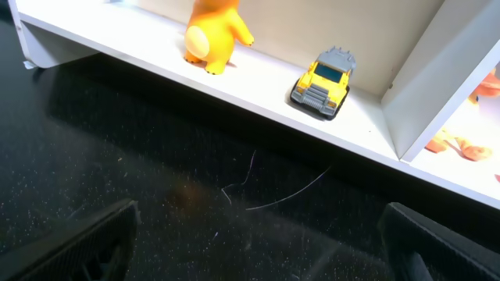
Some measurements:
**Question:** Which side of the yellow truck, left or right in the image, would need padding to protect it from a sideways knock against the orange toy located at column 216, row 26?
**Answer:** Left

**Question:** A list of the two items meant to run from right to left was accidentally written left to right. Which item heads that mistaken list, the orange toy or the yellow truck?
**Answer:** The orange toy

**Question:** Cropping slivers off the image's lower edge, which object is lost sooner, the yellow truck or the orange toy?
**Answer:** The yellow truck

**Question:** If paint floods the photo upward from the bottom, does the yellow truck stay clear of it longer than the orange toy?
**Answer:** No

